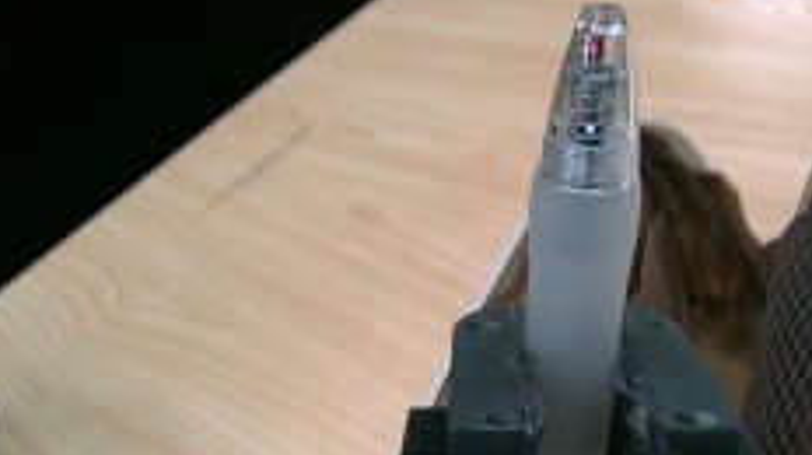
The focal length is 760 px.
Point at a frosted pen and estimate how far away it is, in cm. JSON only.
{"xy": [586, 187], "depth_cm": 8.1}
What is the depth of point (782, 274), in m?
0.192
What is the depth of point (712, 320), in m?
0.269
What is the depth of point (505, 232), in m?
0.349
